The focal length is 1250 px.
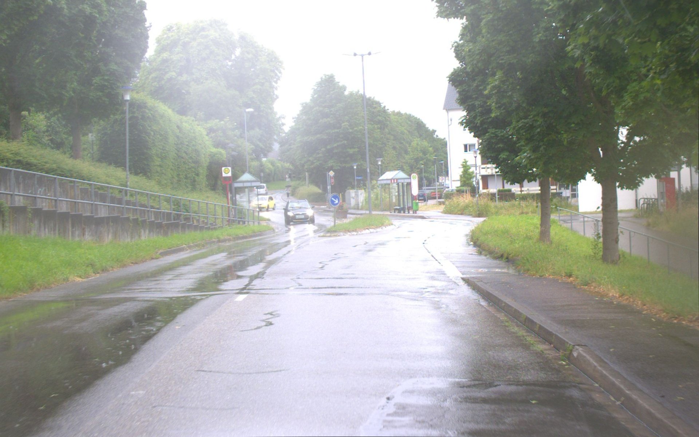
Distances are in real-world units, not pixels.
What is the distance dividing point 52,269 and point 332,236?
2055cm

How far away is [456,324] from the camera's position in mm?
13927

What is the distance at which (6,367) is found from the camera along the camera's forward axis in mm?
10935

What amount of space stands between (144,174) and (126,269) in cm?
2335

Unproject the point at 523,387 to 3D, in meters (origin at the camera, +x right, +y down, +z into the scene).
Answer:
(1.38, 1.34, 9.73)

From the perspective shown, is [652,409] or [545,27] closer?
[652,409]

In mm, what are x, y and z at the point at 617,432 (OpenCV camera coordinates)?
(1743, 1399, 8046)

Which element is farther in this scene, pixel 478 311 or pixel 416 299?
pixel 416 299

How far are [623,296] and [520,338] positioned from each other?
3.86 metres

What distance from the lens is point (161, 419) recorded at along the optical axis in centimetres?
827

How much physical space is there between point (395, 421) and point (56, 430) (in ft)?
7.05

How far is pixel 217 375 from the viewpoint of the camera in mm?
10139

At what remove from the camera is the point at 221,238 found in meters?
43.5

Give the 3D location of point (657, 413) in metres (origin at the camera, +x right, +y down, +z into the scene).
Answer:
(2.08, 1.33, 8.35)

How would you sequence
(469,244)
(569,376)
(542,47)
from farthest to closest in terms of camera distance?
1. (469,244)
2. (542,47)
3. (569,376)

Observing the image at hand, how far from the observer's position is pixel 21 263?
21012mm

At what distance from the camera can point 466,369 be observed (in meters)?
10.5

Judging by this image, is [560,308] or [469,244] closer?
[560,308]

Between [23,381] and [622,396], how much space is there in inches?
186

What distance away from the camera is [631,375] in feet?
31.9

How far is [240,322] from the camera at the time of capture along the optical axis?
14.2m

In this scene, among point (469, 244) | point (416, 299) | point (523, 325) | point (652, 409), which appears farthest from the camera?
point (469, 244)

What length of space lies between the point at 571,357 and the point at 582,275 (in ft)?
27.7
